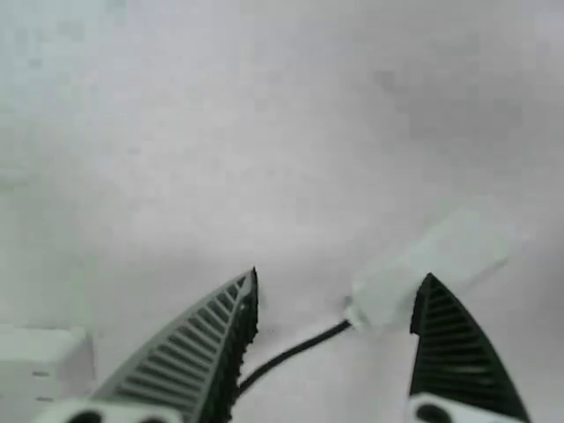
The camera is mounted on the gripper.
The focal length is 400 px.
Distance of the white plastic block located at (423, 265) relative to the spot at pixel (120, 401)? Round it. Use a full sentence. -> The direct distance between the spot at pixel (120, 401) and the white plastic block located at (423, 265) works out to 5 inches.
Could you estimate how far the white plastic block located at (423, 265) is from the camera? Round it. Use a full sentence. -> The estimated depth of the white plastic block located at (423, 265) from the camera is 6 inches.
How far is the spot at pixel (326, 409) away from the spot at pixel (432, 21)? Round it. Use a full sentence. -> The direct distance between the spot at pixel (326, 409) and the spot at pixel (432, 21) works out to 6 inches.
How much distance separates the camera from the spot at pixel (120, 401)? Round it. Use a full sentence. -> The image puts the spot at pixel (120, 401) at a depth of 3 inches.
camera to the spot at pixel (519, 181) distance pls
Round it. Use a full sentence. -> Measured from the camera, the spot at pixel (519, 181) is 6 inches away.
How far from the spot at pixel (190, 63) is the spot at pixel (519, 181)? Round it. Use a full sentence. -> The estimated distance from the spot at pixel (190, 63) to the spot at pixel (519, 181) is 5 inches.
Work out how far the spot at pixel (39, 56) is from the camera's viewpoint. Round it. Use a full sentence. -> The spot at pixel (39, 56) lies at roughly 6 inches from the camera.
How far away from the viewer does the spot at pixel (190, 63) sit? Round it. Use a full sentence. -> Looking through the camera, the spot at pixel (190, 63) is about 6 inches away.
